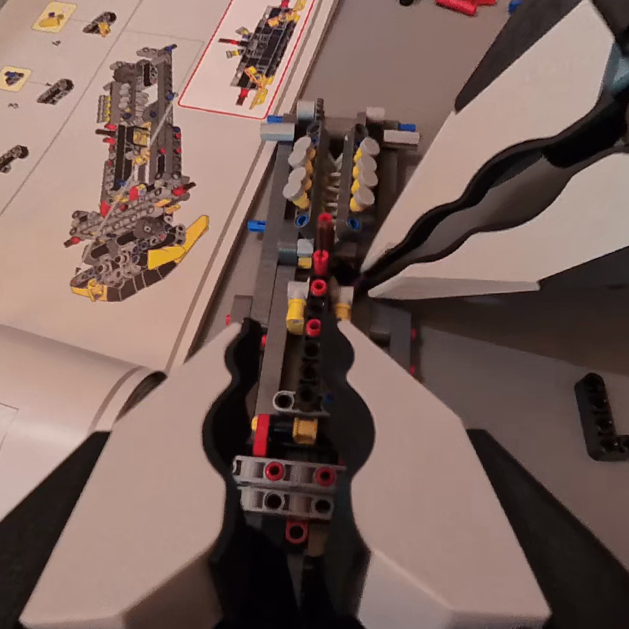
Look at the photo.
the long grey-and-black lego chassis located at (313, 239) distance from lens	19.3 cm
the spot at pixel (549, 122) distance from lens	15.1 cm
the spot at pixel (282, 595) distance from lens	13.6 cm
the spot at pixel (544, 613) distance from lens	6.1 cm
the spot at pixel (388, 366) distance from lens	11.4 cm
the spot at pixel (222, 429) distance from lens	9.7 cm
